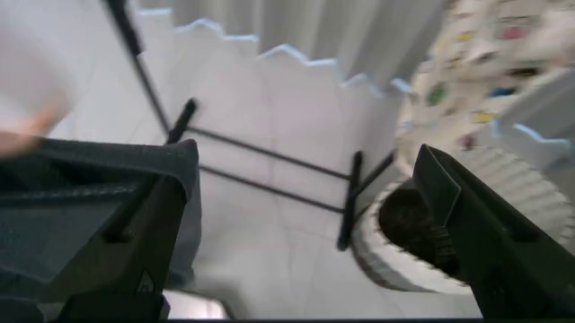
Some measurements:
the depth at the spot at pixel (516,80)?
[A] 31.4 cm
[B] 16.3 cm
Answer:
A
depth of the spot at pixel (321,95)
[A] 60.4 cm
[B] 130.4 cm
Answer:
B
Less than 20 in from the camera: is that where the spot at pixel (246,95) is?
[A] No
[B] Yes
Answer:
A
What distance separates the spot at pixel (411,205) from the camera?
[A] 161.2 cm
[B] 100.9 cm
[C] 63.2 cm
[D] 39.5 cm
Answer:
B
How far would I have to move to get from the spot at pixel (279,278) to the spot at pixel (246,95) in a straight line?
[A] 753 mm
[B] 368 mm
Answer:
A
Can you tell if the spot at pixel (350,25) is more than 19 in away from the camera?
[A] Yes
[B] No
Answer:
A
